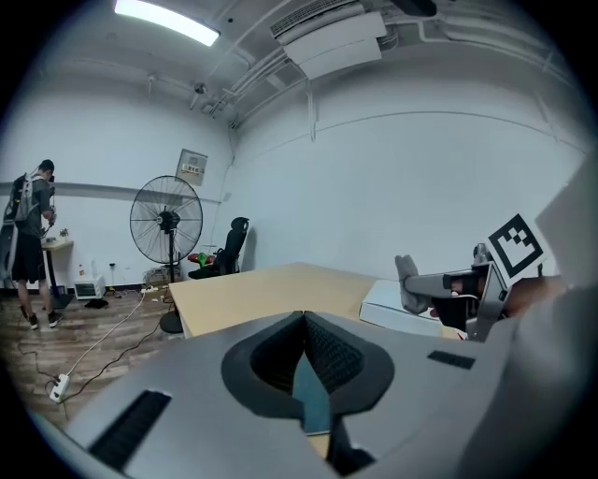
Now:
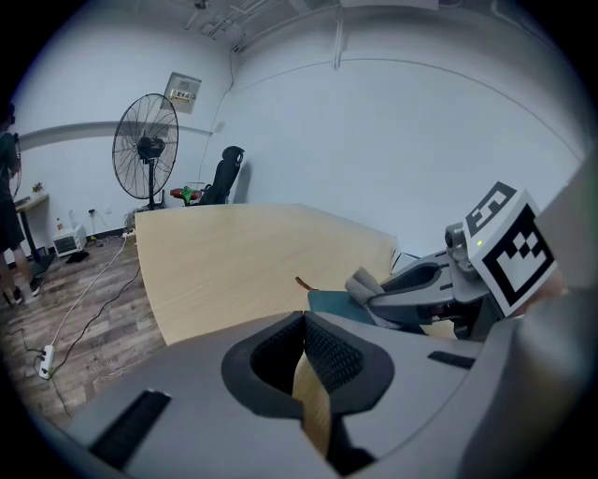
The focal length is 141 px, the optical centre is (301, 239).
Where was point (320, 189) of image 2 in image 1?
[315, 247]
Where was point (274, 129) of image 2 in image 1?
[272, 199]
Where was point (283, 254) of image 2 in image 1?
[277, 313]
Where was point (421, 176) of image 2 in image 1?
[398, 220]
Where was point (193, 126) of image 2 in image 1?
[204, 197]
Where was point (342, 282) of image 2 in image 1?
hidden
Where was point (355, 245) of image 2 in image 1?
[338, 298]
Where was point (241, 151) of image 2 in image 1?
[246, 220]
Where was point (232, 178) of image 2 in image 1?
[240, 243]
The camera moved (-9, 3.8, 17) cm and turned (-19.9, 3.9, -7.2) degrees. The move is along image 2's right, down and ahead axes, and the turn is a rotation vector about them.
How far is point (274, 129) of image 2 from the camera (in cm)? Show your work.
Same point in image 1: (272, 199)
Lens distortion: too large to triangulate
Depth ~ 116.9 cm
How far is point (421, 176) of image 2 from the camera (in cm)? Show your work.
Same point in image 1: (398, 220)
Lens distortion: too large to triangulate
Depth ~ 68.1 cm
